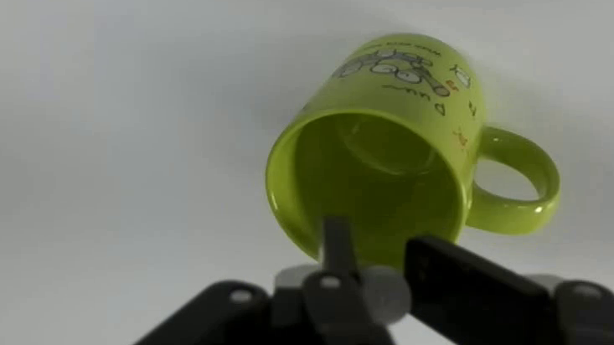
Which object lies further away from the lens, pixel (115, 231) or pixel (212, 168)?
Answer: pixel (115, 231)
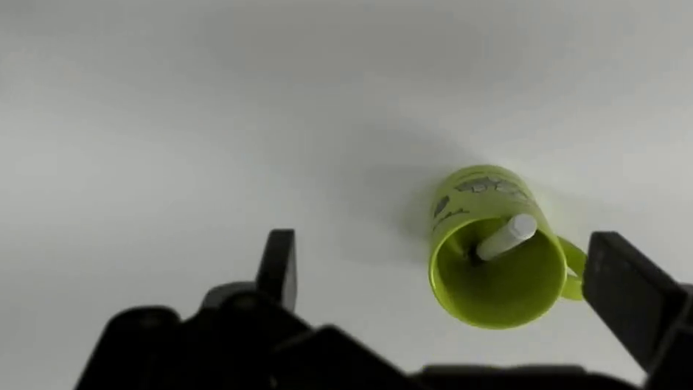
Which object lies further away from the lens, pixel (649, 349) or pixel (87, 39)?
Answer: pixel (87, 39)
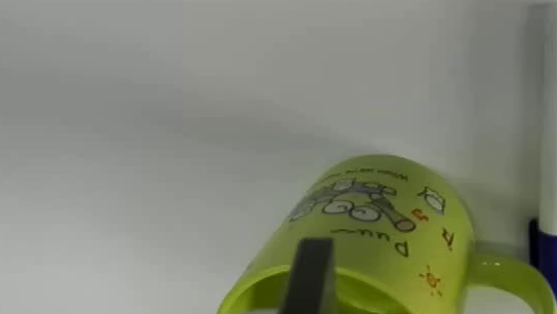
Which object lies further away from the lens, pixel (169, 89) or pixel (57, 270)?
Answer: pixel (57, 270)
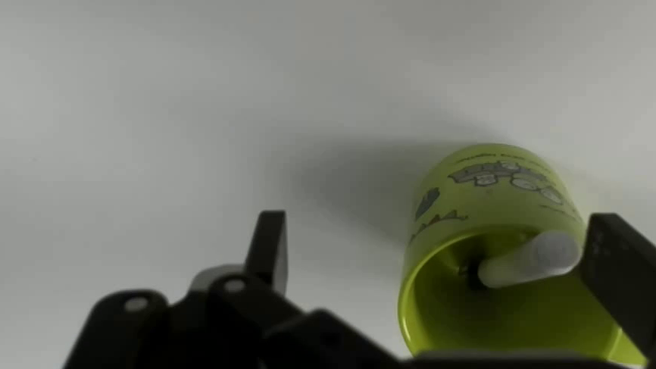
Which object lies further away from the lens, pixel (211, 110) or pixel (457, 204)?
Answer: pixel (211, 110)
